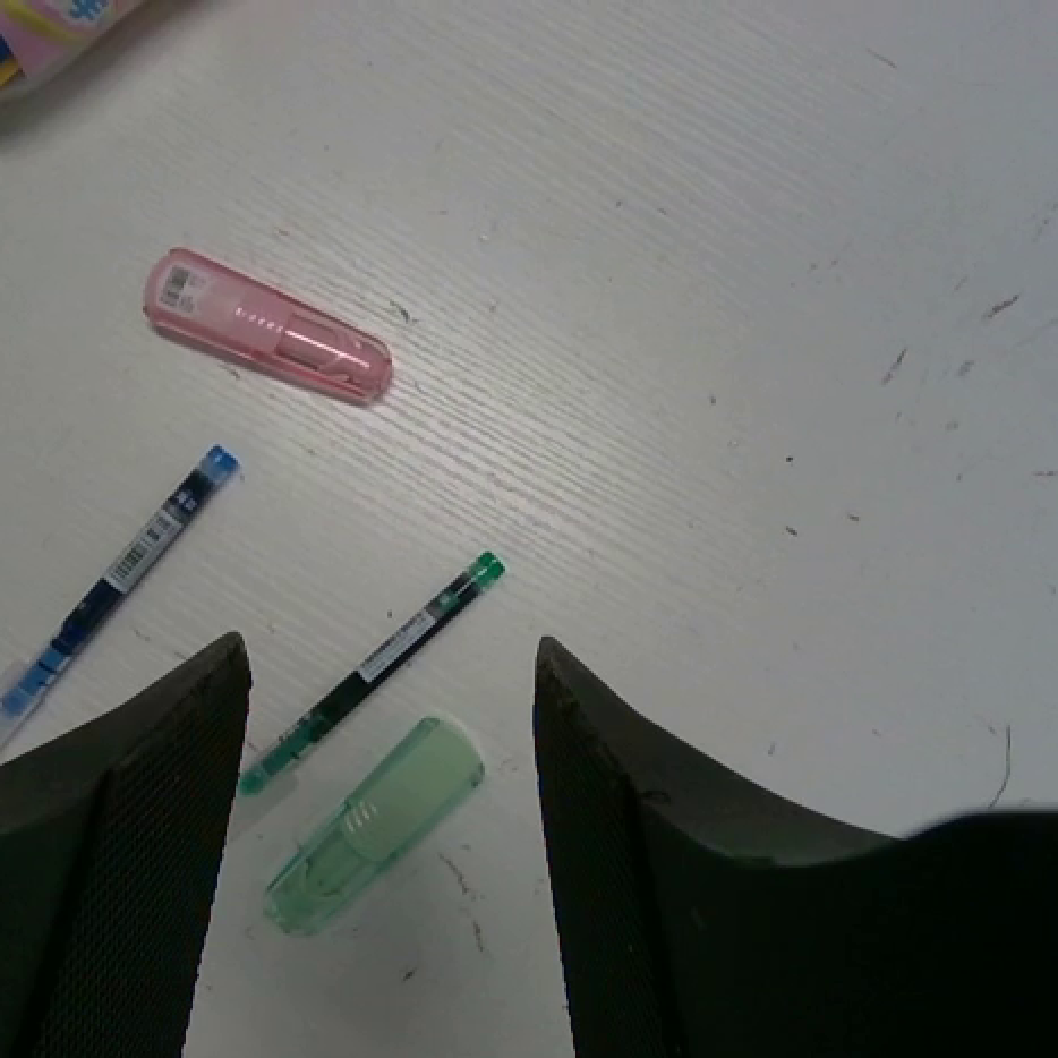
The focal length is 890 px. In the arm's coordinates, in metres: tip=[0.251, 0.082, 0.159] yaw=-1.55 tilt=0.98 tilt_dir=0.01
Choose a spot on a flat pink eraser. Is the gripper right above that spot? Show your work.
Flat pink eraser: pixel (268, 329)
Going straight down, the gripper lands at: (403, 648)
Error right in the image: about -0.045 m
Error up in the image: about 0.105 m
Image right, in the arm's axes = (cos(yaw), sin(yaw)) = (cos(-1.55), sin(-1.55)) = (0.021, -1.000)
Image up, in the arm's axes = (-sin(yaw), cos(yaw)) = (1.000, 0.021)
Move = error right * image right + error up * image up = -0.045 * (0.021, -1.000) + 0.105 * (1.000, 0.021) = (0.104, 0.047) m
Goal = tip + move = (0.251, 0.082) + (0.104, 0.047) = (0.355, 0.129) m
Length of the move = sqrt(0.104^2 + 0.047^2) = 0.114 m
Lined up (within 0.02 m)? 0.114 >= 0.02, so no
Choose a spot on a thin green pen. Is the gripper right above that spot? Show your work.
Thin green pen: pixel (374, 669)
Going straight down, the gripper lands at: (403, 648)
Error right in the image: about -0.009 m
Error up in the image: about -0.007 m
Image right, in the arm's axes = (cos(yaw), sin(yaw)) = (cos(-1.55), sin(-1.55)) = (0.021, -1.000)
Image up, in the arm's axes = (-sin(yaw), cos(yaw)) = (1.000, 0.021)
Move = error right * image right + error up * image up = -0.009 * (0.021, -1.000) + (-0.007) * (1.000, 0.021) = (-0.007, 0.009) m
Goal = tip + move = (0.251, 0.082) + (-0.007, 0.009) = (0.244, 0.091) m
Length of the move = sqrt((-0.007)^2 + 0.009^2) = 0.011 m
Lined up (within 0.02 m)? 0.011 < 0.02, so yes
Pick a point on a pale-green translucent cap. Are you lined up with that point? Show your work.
Pale-green translucent cap: pixel (374, 823)
Going straight down, the gripper lands at: (403, 648)
Error right in the image: about -0.008 m
Error up in the image: about -0.056 m
Image right, in the arm's axes = (cos(yaw), sin(yaw)) = (cos(-1.55), sin(-1.55)) = (0.021, -1.000)
Image up, in the arm's axes = (-sin(yaw), cos(yaw)) = (1.000, 0.021)
Move = error right * image right + error up * image up = -0.008 * (0.021, -1.000) + (-0.056) * (1.000, 0.021) = (-0.056, 0.007) m
Goal = tip + move = (0.251, 0.082) + (-0.056, 0.007) = (0.195, 0.089) m
Length of the move = sqrt((-0.056)^2 + 0.007^2) = 0.056 m
Lined up (within 0.02 m)? 0.056 >= 0.02, so no
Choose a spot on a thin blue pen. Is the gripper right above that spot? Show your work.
Thin blue pen: pixel (109, 594)
Going straight down, the gripper lands at: (403, 648)
Error right in the image: about -0.097 m
Error up in the image: about 0.017 m
Image right, in the arm's axes = (cos(yaw), sin(yaw)) = (cos(-1.55), sin(-1.55)) = (0.021, -1.000)
Image up, in the arm's axes = (-sin(yaw), cos(yaw)) = (1.000, 0.021)
Move = error right * image right + error up * image up = -0.097 * (0.021, -1.000) + 0.017 * (1.000, 0.021) = (0.015, 0.097) m
Goal = tip + move = (0.251, 0.082) + (0.015, 0.097) = (0.266, 0.179) m
Length of the move = sqrt(0.015^2 + 0.097^2) = 0.098 m
Lined up (within 0.02 m)? 0.098 >= 0.02, so no
